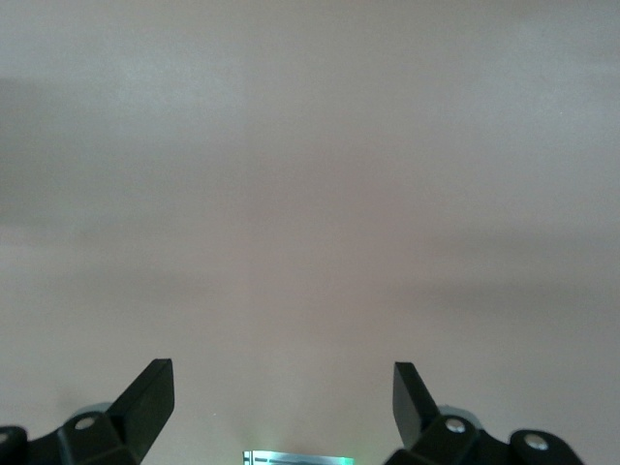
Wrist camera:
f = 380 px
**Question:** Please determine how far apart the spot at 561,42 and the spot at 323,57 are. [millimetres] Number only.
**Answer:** 305

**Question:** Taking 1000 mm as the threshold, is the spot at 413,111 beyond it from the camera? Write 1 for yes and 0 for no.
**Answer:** 0

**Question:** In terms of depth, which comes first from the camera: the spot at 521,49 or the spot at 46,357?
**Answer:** spot at 521,49

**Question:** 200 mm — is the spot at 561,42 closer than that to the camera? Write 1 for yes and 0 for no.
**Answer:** 0

